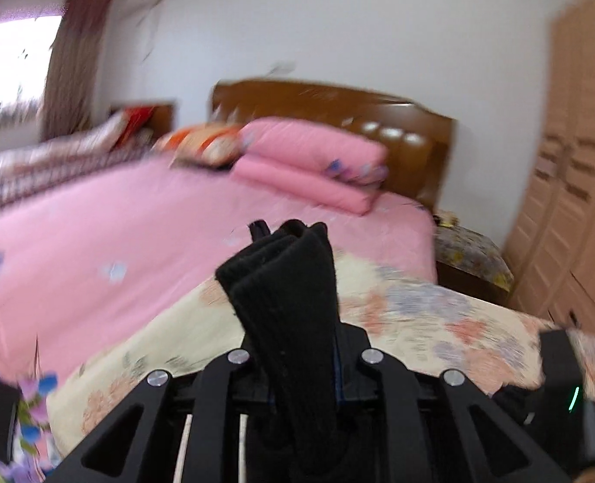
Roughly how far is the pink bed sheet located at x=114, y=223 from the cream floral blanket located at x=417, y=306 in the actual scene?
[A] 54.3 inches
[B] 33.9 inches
[B]
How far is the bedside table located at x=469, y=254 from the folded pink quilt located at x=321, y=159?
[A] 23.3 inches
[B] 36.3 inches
[B]
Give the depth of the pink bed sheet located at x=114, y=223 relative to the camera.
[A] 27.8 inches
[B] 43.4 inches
[A]
